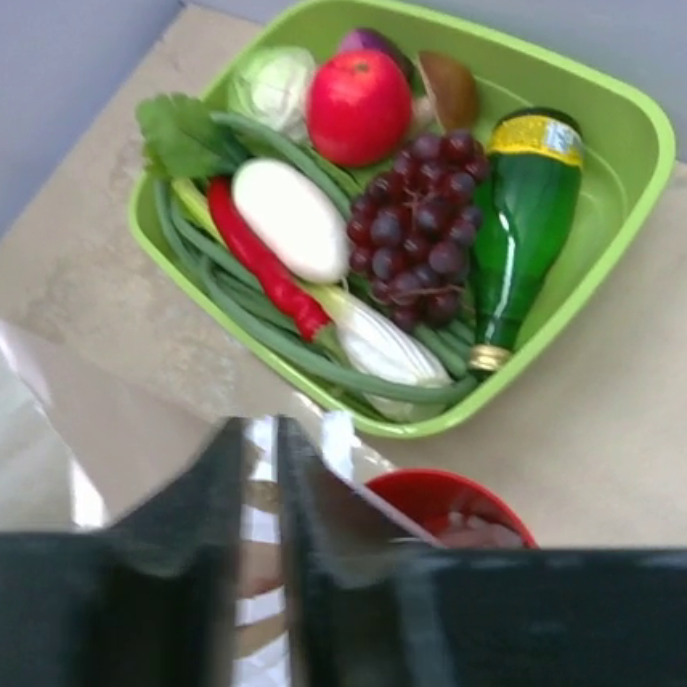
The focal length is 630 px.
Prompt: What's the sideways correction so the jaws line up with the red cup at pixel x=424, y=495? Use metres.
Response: Estimate: 0.080 m right.

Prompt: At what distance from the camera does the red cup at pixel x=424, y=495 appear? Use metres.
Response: Its depth is about 0.310 m.

